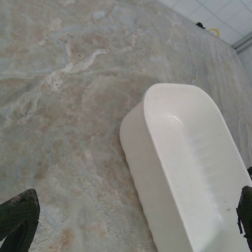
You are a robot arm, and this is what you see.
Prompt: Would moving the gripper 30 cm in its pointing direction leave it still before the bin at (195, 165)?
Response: No

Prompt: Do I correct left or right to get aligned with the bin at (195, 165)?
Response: right

